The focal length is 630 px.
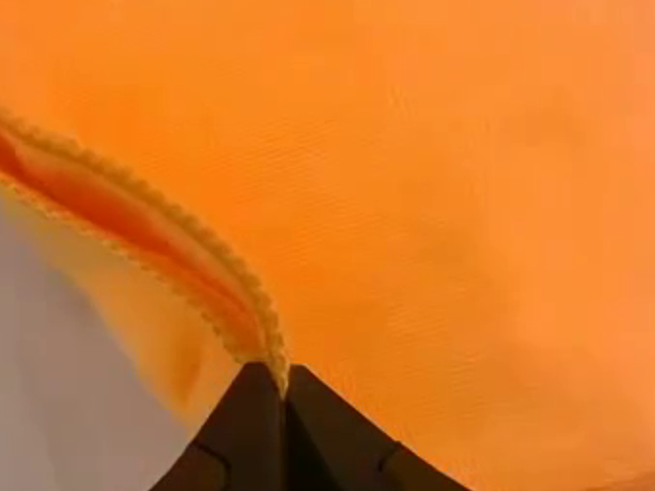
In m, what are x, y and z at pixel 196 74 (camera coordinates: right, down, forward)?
(-0.034, -0.044, 0.162)

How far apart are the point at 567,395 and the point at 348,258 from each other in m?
0.062

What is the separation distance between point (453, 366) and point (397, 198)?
0.044m

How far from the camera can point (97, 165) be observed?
0.423 feet

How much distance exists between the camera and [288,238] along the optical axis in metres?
0.161

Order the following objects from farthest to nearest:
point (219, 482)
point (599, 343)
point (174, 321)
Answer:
point (599, 343) > point (174, 321) > point (219, 482)

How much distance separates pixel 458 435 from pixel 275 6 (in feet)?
0.386

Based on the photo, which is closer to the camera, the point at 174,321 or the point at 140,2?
the point at 174,321

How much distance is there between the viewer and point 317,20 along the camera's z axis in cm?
16.5

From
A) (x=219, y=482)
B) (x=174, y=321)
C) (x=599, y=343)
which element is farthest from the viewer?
(x=599, y=343)

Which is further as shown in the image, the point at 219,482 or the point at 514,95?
the point at 514,95

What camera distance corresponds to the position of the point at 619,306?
162mm

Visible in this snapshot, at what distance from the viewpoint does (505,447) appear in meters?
0.159

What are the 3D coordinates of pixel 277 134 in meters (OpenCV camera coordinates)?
(-0.013, -0.028, 0.163)

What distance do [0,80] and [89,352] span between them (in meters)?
0.074

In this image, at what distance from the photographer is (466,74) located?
16.5 cm

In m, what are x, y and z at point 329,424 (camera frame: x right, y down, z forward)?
(0.000, 0.023, 0.082)

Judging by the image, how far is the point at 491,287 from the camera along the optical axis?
0.162 m

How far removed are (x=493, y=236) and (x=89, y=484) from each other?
12.3 cm

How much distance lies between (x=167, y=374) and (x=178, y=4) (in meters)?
0.095

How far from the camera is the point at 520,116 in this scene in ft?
0.539

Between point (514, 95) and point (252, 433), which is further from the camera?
point (514, 95)

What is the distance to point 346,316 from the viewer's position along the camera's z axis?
16.0cm
